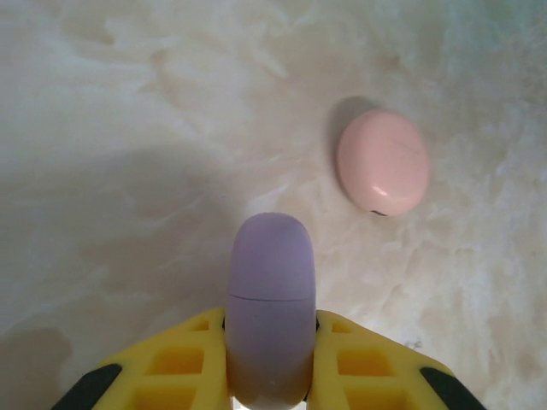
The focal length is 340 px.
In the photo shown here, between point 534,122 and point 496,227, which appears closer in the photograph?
point 496,227

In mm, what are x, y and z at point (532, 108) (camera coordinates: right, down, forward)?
(221, -83, 277)

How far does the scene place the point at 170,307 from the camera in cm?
11.0

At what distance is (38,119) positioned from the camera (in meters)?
0.10

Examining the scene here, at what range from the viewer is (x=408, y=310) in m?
0.17

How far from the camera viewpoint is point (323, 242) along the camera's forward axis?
14.6cm

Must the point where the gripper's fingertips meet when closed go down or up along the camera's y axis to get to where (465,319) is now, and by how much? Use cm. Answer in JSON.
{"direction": "down", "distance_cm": 2.9}

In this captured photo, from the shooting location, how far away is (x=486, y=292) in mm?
205

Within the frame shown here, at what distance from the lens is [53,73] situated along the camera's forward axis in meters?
0.10

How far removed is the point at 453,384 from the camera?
0.06 meters

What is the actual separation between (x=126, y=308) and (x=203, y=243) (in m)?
0.03

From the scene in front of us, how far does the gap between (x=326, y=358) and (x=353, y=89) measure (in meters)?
0.14

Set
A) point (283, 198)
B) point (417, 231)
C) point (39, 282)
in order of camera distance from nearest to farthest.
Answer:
point (39, 282)
point (283, 198)
point (417, 231)

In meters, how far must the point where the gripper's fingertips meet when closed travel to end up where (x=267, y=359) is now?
0.02

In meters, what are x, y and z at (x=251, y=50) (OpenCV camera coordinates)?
(-0.007, -0.066, 0.141)

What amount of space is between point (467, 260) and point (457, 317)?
0.116 ft

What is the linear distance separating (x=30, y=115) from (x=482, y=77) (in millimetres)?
274

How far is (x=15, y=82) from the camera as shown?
9.7cm

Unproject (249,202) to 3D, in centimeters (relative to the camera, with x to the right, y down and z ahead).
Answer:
(-0.7, -0.2, 13.0)

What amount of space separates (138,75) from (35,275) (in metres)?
0.07

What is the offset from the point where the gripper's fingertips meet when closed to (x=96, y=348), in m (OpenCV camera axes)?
(-0.051, 0.007, 0.004)

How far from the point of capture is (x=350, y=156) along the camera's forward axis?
0.14 metres

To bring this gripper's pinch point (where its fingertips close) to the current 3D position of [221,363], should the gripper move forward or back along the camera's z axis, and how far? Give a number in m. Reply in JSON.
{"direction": "back", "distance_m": 0.022}

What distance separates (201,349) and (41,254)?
5.7 centimetres

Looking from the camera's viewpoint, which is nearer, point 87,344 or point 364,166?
point 87,344

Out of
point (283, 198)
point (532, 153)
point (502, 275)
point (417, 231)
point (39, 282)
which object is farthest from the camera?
point (532, 153)

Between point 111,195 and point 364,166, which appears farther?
point 364,166
